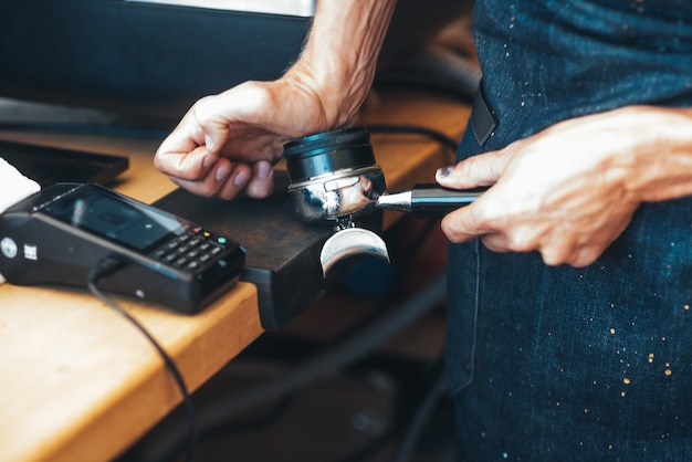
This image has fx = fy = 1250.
Q: depth of the point at <86, 230>
A) 92.9 cm
B) 177.7 cm
A: A
Q: Please determine how far apart the black tamping mat at <271, 249> and the point at <546, 161> are.
A) 23.2 cm
B) 39.0 cm
A: A
Q: Estimate how far the point at <690, 6> lies from the point at <572, 184> in the physical scene.
A) 1.6 cm
B) 16.1 cm
C) 3.4 cm
D) 7.4 cm
A: B
Q: From this vantage point, how far off is the black tamping mat?
A) 141.4 cm
B) 279.4 cm
C) 198.7 cm
D) 100.6 cm
A: D
